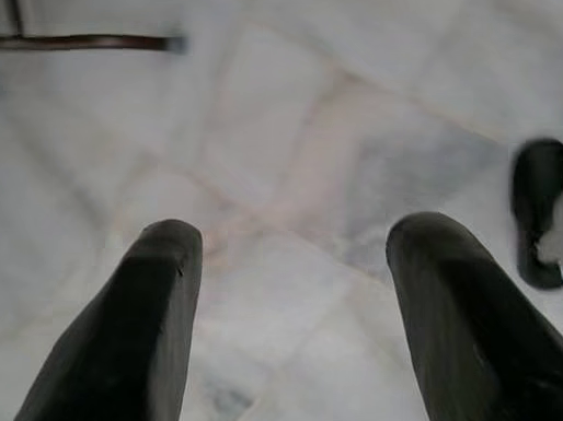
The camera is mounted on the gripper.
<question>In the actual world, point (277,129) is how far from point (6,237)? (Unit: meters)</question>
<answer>About 0.609 m apart.</answer>
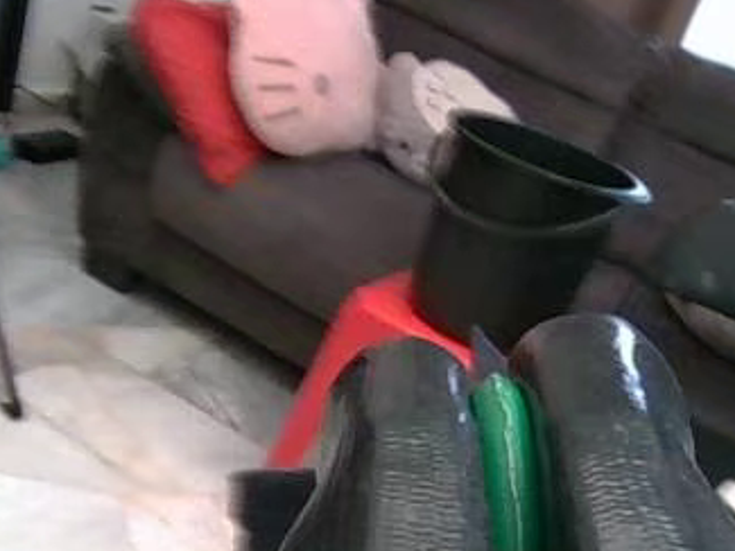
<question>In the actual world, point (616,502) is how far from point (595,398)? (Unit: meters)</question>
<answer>About 0.013 m apart.</answer>
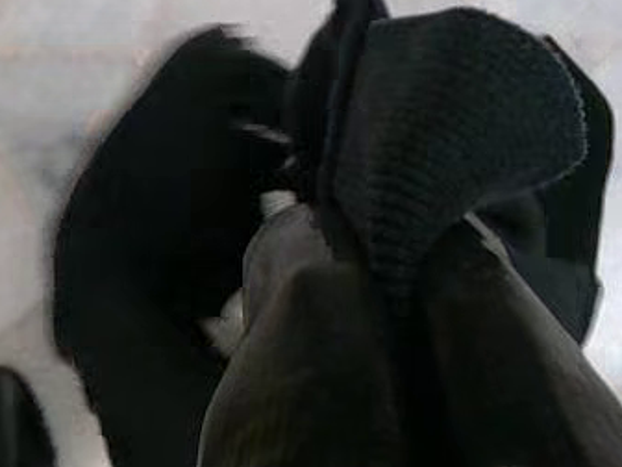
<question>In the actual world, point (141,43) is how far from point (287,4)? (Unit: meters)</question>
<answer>About 0.132 m apart.</answer>
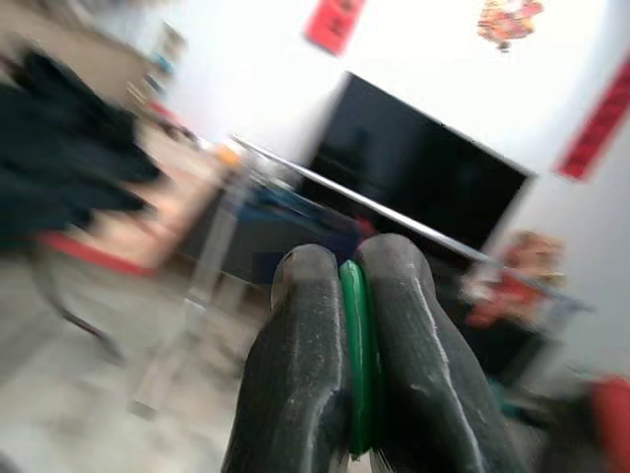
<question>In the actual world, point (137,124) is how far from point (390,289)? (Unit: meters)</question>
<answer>About 0.771 m apart.</answer>
